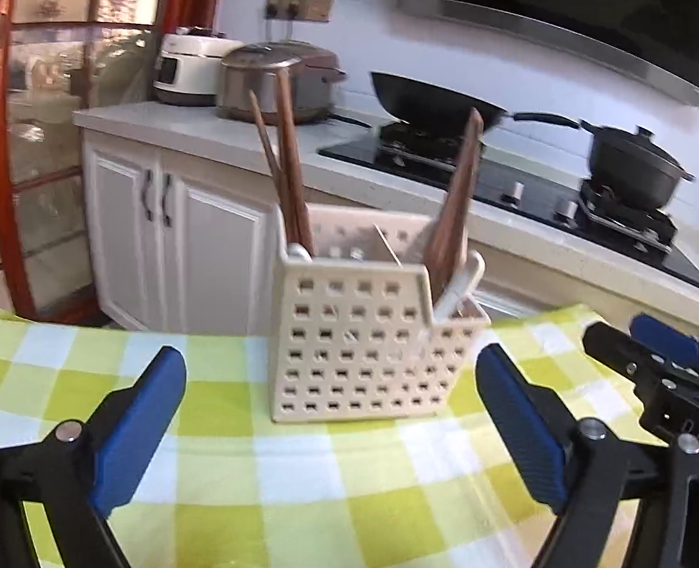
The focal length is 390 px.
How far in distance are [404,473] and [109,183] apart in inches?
39.83

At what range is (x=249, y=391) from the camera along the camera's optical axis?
0.303 meters

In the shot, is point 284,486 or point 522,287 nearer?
point 284,486

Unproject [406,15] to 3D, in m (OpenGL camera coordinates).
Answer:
(0.180, 0.780, -0.923)

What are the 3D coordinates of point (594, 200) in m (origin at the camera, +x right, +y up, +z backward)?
(0.486, 0.152, -0.637)

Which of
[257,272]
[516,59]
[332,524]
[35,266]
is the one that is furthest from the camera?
[35,266]

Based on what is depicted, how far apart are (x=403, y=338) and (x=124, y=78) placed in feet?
4.599

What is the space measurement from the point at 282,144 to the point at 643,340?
0.895ft

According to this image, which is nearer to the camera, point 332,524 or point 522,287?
point 332,524

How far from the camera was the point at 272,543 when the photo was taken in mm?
198

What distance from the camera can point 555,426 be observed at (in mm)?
80

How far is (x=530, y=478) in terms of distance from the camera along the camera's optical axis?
8.1 cm

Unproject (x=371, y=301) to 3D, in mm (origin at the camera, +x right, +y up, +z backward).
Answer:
(13, -10, -228)

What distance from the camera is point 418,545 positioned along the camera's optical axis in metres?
0.211

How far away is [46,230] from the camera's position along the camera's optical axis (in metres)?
1.010

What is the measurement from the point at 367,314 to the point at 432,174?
49.9 centimetres

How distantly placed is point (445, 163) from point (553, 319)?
15.33 inches

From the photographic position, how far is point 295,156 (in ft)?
0.814

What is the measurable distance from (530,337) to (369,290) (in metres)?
0.313

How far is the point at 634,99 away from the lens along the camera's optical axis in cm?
76.8

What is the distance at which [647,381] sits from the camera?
0.134 metres

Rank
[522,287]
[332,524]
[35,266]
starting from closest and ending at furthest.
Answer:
[332,524] < [522,287] < [35,266]

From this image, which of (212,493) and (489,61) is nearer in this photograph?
(212,493)
